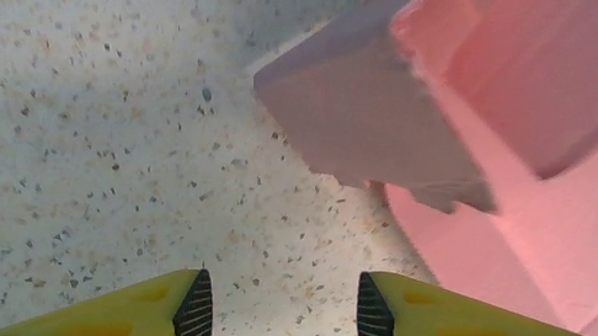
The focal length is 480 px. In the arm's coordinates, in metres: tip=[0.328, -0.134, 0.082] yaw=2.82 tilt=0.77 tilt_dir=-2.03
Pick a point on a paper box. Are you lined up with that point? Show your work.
Paper box: pixel (549, 72)
Spot straight below the gripper: (257, 282)
Error right in the image ≈ 0.054 m
Error up in the image ≈ 0.046 m
Image right, in the arm's axes = (cos(yaw), sin(yaw)) = (cos(2.82), sin(2.82)) = (-0.949, 0.316)
Image up, in the arm's axes = (-sin(yaw), cos(yaw)) = (-0.316, -0.949)
Move = error right × image right + error up × image up = 0.054 × (-0.949, 0.316) + 0.046 × (-0.316, -0.949) = (-0.066, -0.027) m
New position = tip + move = (0.328, -0.134) + (-0.066, -0.027) = (0.262, -0.161) m
Distance to move = √((-0.066)² + (-0.027)²) = 0.071 m
Lined up (within 0.02 m)? 0.071 ≥ 0.02, so no
